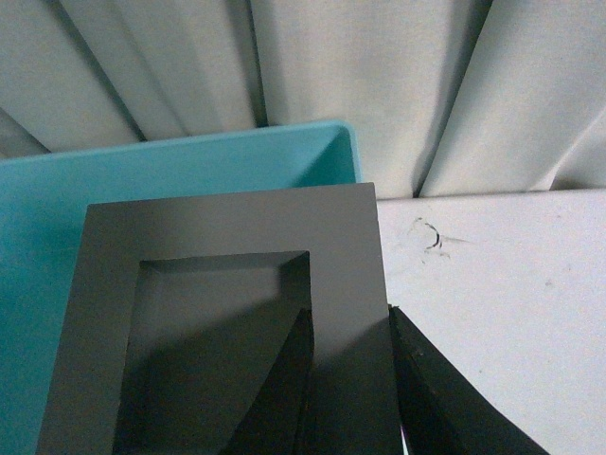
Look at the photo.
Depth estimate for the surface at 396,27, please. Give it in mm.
From where the picture was taken, the surface at 396,27 is about 183 mm away.

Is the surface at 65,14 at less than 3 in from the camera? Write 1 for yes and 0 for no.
0

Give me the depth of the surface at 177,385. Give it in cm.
The depth of the surface at 177,385 is 10.0 cm.

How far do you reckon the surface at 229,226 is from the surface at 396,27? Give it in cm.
The direct distance between the surface at 229,226 and the surface at 396,27 works out to 14.3 cm.

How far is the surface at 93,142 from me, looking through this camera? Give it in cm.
The distance between the lens and the surface at 93,142 is 24.7 cm.

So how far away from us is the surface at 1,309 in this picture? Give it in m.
The surface at 1,309 has a depth from the camera of 0.303 m.

